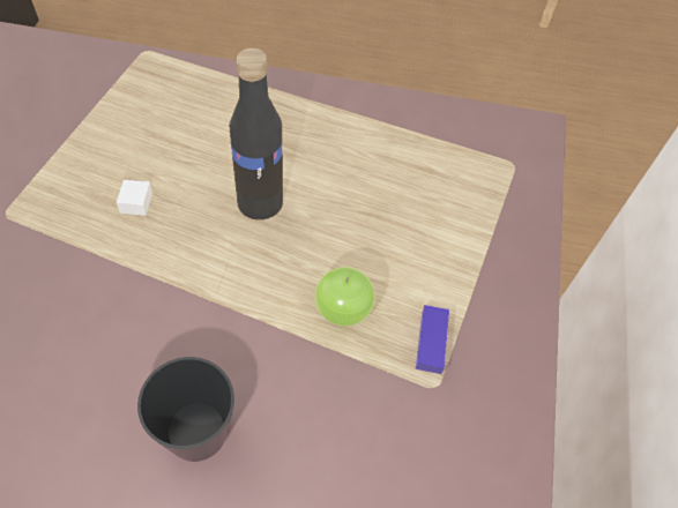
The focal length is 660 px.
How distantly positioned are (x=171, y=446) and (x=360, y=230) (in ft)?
1.215

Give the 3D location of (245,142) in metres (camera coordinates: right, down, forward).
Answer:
(-0.103, -0.123, 0.720)

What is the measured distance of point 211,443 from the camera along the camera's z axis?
0.605 metres

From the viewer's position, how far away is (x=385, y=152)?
91.1cm

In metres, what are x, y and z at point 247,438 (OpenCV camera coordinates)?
(-0.095, 0.192, 0.677)

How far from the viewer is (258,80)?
667 millimetres

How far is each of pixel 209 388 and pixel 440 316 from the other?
0.270 meters

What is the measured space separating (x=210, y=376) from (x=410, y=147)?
44.5cm

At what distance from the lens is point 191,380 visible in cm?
65.7

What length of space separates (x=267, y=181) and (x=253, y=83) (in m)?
0.139

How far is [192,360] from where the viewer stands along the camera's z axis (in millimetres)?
632

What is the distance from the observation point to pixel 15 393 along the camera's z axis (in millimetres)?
685

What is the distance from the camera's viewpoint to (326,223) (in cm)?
83.8

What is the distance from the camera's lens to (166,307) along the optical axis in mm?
756

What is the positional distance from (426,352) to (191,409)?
0.856ft

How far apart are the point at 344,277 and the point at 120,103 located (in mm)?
460

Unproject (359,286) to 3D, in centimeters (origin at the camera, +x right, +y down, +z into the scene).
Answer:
(2.2, 3.6, 71.9)

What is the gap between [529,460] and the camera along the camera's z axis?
68.7 cm
